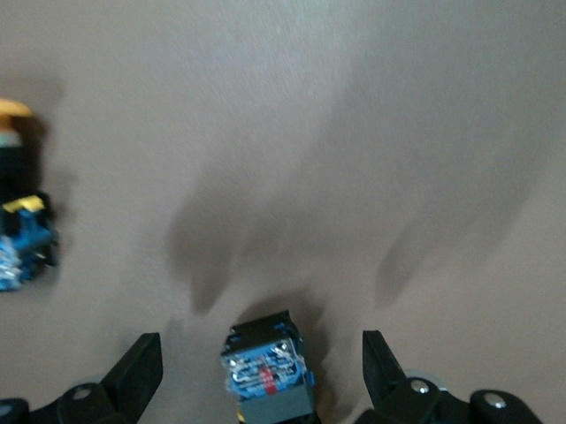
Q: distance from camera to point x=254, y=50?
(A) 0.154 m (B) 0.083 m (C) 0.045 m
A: A
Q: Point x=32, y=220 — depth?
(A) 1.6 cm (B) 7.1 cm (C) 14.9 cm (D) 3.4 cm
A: C
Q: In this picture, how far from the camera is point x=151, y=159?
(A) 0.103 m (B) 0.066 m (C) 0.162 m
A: C
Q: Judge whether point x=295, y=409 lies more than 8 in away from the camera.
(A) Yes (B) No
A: B
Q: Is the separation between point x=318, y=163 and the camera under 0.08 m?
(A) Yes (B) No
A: B
